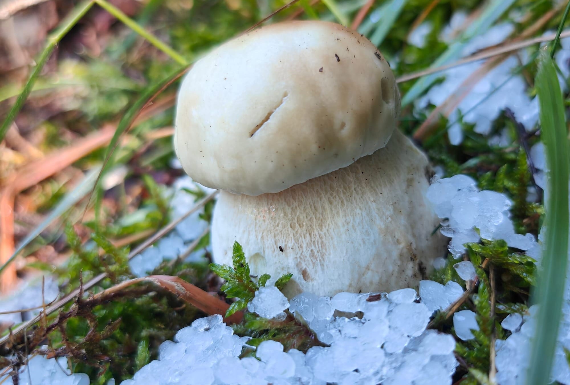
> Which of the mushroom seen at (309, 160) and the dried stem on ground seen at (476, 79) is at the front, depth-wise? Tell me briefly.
The mushroom is nearer the lens.
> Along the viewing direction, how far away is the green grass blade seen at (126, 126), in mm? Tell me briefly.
Around 135 mm.
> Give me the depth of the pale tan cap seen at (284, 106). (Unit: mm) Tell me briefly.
Estimated at 89 mm.
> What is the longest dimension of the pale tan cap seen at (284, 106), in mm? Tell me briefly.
I make the pale tan cap seen at (284, 106) about 49 mm.
